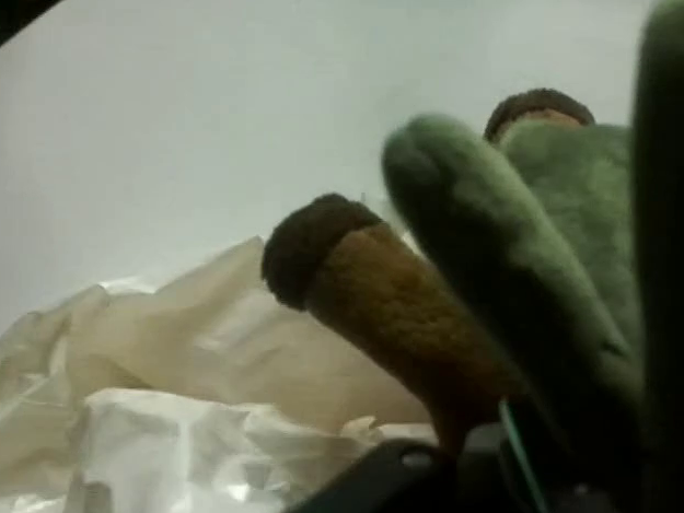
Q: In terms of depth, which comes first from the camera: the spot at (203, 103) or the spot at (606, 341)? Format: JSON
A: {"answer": "spot at (606, 341)"}
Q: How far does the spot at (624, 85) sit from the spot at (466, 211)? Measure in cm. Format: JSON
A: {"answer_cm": 25.0}
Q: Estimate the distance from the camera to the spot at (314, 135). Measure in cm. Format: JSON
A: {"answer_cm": 33.7}
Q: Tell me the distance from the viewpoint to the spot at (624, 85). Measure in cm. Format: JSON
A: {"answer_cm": 31.3}
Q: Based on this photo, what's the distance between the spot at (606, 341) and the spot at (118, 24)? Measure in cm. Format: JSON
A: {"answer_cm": 33.6}
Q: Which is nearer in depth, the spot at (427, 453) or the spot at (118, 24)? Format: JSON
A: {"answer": "spot at (427, 453)"}
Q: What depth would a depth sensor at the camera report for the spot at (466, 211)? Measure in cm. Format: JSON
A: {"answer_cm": 9.2}
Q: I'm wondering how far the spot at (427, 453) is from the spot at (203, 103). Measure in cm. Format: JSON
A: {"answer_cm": 26.3}
